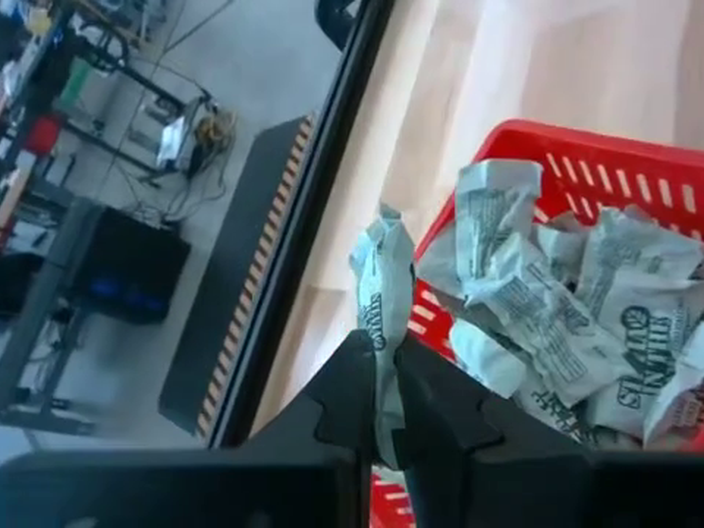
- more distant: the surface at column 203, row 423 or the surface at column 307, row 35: surface at column 307, row 35
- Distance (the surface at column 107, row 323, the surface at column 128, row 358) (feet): 1.7
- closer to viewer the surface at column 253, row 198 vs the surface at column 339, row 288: surface at column 339, row 288
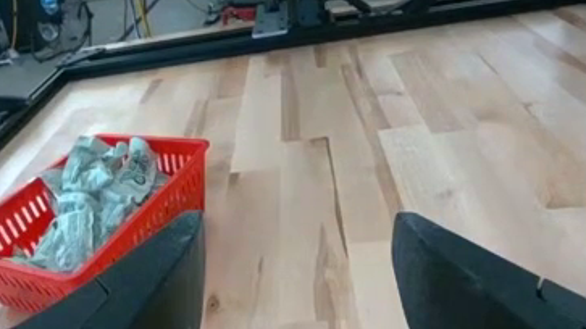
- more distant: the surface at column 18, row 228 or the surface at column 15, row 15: surface at column 15, row 15
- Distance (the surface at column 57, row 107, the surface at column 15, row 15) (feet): 9.3
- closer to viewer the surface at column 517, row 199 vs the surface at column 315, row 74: surface at column 517, row 199
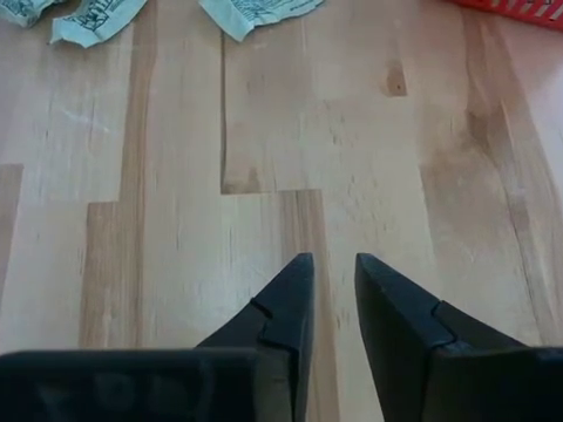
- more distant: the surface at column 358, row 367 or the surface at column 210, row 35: surface at column 210, row 35
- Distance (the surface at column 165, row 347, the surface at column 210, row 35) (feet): 0.5
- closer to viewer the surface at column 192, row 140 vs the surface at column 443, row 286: surface at column 443, row 286
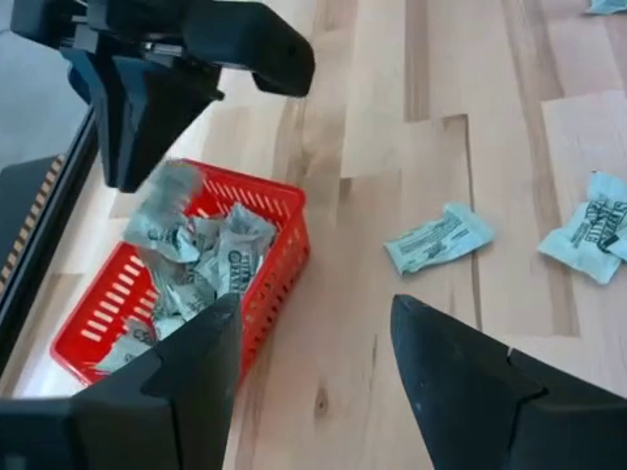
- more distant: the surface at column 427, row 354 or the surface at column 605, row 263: surface at column 605, row 263
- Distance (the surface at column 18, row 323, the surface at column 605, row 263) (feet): 1.4
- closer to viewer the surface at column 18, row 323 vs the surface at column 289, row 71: surface at column 289, row 71
